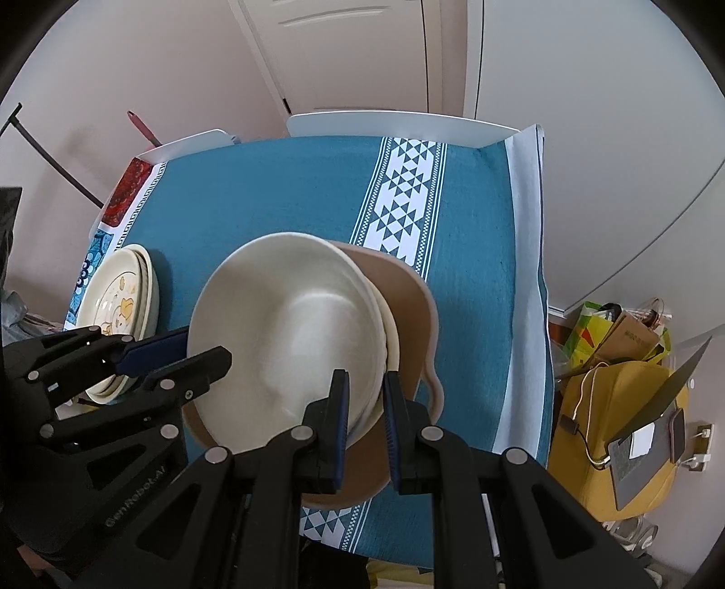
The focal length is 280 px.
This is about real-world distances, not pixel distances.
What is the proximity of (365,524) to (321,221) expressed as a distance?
253mm

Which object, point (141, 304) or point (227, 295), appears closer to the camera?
point (227, 295)

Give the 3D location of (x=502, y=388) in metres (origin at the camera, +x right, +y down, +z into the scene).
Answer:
(0.102, 0.058, 0.176)

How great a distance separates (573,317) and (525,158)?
78.3 centimetres

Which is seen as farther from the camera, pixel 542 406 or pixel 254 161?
pixel 254 161

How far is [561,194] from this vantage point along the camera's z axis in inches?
15.71

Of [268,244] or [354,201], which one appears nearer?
[268,244]

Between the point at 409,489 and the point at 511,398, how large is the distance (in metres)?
0.143

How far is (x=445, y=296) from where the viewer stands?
202 mm

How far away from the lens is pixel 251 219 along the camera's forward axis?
25.5 cm

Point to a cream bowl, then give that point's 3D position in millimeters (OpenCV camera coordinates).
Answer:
(295, 317), at (-39, 5, 161)

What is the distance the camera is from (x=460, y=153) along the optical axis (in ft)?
0.773

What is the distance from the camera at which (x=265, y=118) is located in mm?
1047

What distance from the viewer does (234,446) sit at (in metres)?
0.131

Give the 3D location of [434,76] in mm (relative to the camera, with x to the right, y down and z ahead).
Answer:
(279, -889, 754)

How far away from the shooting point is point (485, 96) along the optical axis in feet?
0.973

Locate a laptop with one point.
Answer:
(644, 444)

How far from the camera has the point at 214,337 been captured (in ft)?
0.487

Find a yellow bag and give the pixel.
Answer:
(603, 408)

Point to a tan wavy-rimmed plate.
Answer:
(410, 299)

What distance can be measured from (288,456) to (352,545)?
161mm
